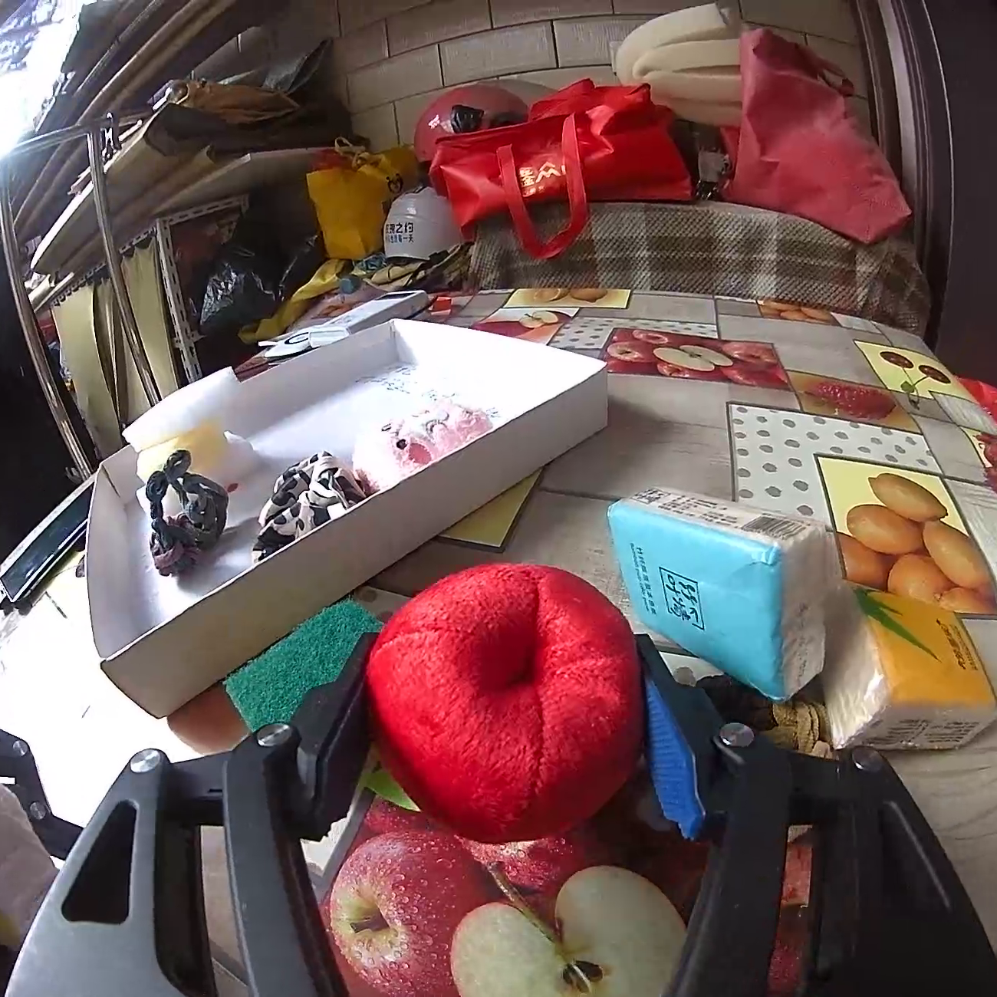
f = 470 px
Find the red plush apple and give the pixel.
<504, 699>
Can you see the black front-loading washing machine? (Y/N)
N
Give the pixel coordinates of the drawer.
Drawer not found
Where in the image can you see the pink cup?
Pink cup not found
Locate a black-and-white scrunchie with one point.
<308, 495>
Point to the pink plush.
<423, 445>
